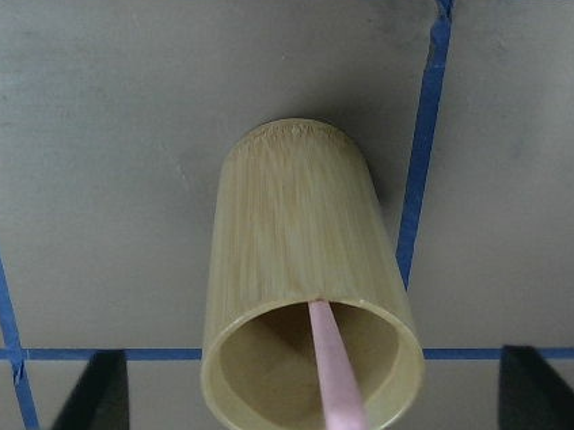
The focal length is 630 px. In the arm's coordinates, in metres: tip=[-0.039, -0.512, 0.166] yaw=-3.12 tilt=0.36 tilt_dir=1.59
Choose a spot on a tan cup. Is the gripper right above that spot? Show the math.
Tan cup: at (297, 235)
Where the gripper would land: (307, 326)
Offset right in the image ≈ 0.001 m
Offset up in the image ≈ -0.012 m (measured in the arm's xy plane; from this camera angle, the point appears above the landing spot)
Image right, in the arm's axes = (cos(yaw), sin(yaw)) = (cos(-3.12), sin(-3.12)) = (-1.000, -0.022)
Image up, in the arm's axes = (-sin(yaw), cos(yaw)) = (0.022, -1.000)
Move = offset right * image right + offset up * image up = 0.001 * (-1.000, -0.022) + (-0.012) * (0.022, -1.000) = (-0.001, 0.012) m
New position = tip + move = (-0.039, -0.512) + (-0.001, 0.012) = (-0.040, -0.500) m
Length of the move = sqrt((-0.001)^2 + 0.012^2) = 0.012 m
Lined up (within 0.02 m)? 0.012 < 0.02, so yes
